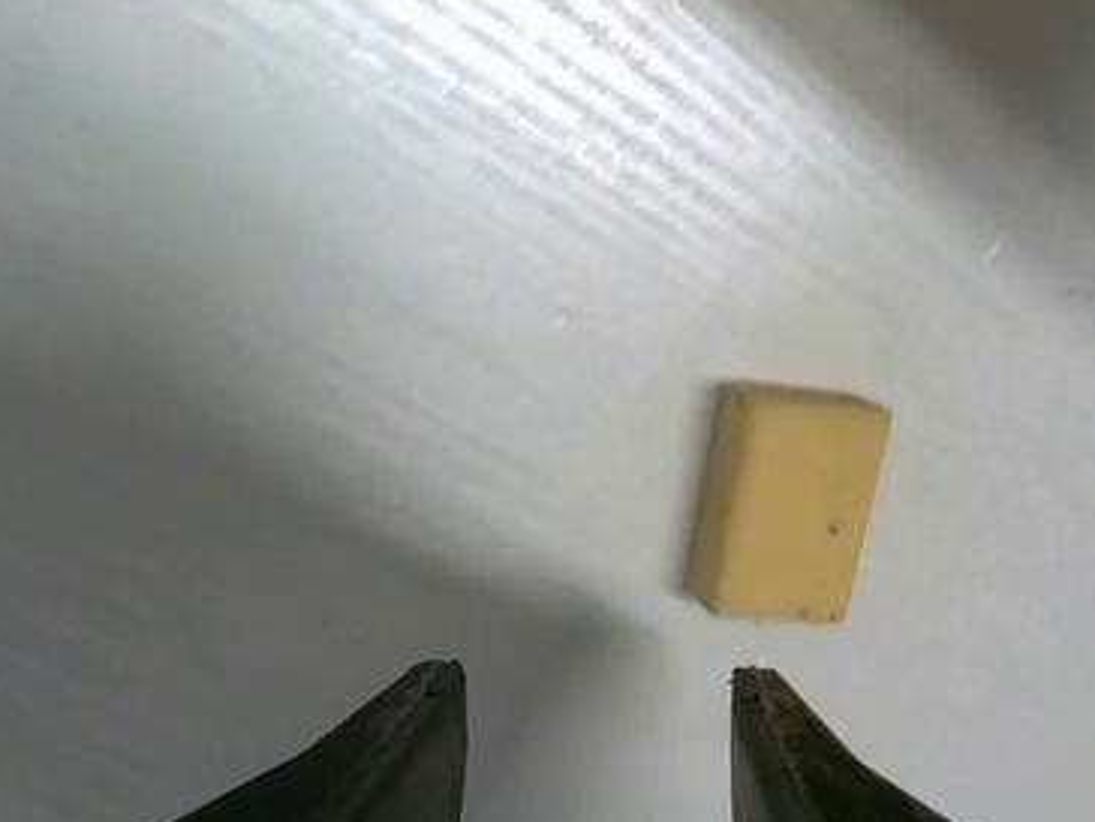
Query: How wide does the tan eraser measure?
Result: ~0.024 metres
